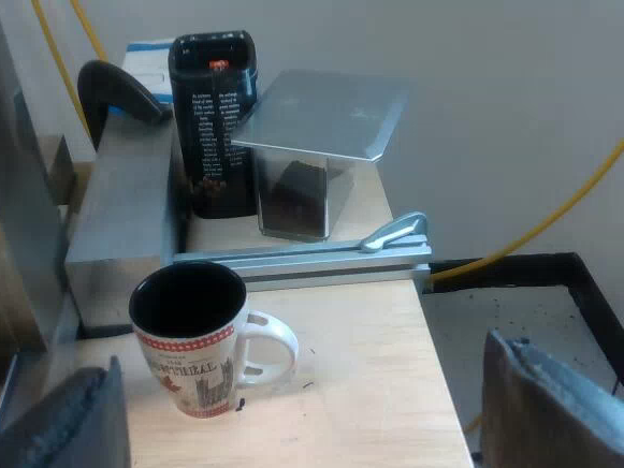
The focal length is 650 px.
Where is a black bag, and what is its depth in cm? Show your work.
Location: (213, 118)
Edge pixels: (210, 33), (224, 216)
Size in the image = sqrt((224 - 210)^2 + (216 - 33)^2) = 184 px
Physical size ≈ 18.6 cm
Depth = focal length * physical size / size in the image = 650 * 18.6 / 184 = 65.7 cm
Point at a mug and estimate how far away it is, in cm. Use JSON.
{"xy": [200, 342], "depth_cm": 43.3}
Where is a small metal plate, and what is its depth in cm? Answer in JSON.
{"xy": [318, 125], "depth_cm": 61.9}
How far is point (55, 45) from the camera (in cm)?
109.6
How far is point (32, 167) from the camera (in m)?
0.512
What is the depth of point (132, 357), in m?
0.557
